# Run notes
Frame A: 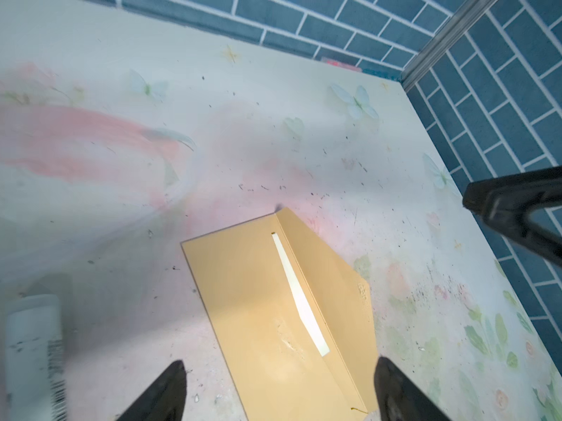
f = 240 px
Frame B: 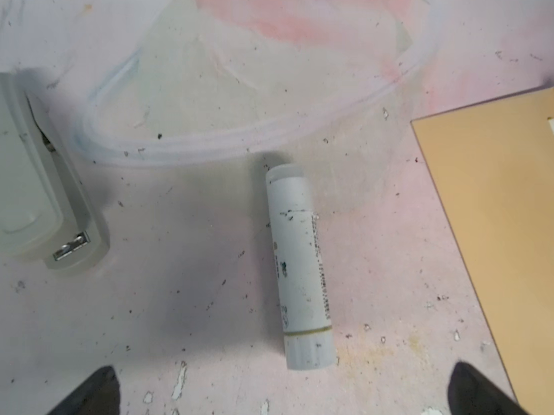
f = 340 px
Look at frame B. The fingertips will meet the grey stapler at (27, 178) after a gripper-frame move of 11.2cm left, 2.3cm up and 7.6cm forward.
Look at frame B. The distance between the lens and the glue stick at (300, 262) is 17.2cm.
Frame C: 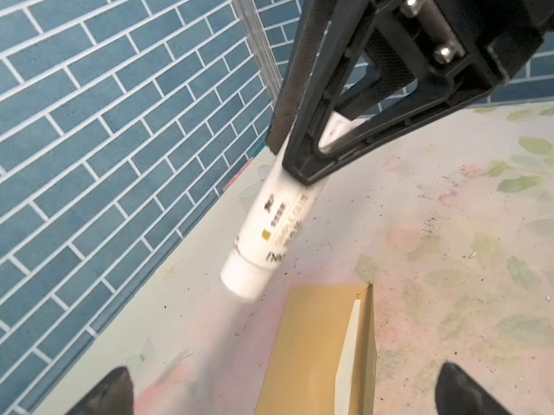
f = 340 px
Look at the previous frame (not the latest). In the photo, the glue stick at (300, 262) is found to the right of the gripper.
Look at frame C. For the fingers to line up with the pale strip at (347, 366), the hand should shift 7.3cm right.
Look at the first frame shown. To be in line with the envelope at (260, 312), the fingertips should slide 1.5cm left.
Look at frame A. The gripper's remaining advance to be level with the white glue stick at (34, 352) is 3.8cm.
